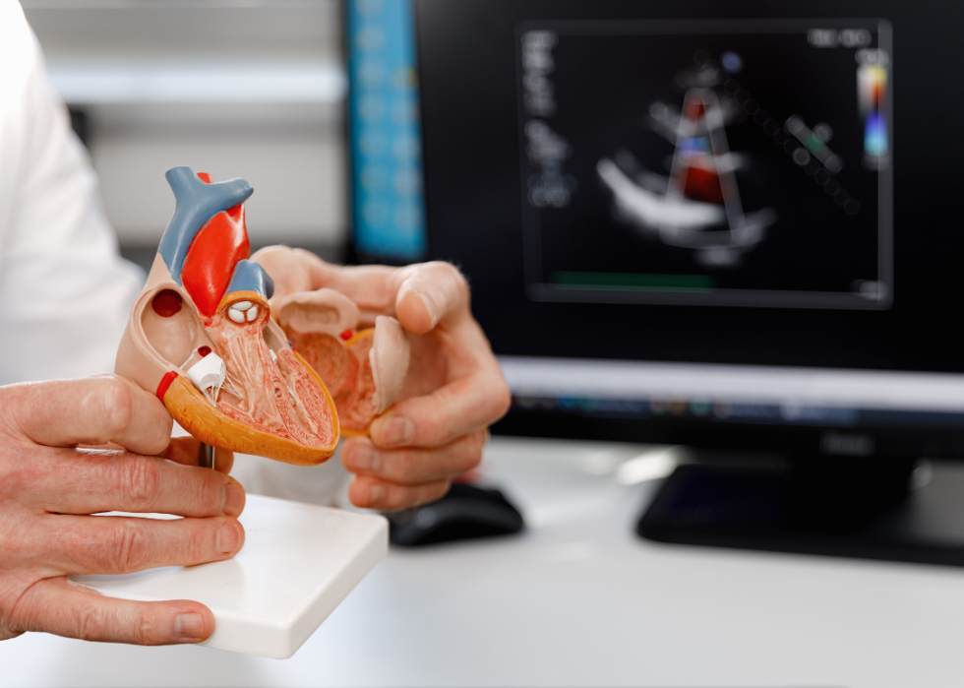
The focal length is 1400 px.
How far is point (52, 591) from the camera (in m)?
0.576
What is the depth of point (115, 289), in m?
0.919
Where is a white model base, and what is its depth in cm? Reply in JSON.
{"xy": [268, 574], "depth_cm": 58.9}
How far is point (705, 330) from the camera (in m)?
0.856
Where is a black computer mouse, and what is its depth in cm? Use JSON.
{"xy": [455, 518], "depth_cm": 82.8}
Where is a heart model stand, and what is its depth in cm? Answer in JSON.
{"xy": [244, 415], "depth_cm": 56.7}
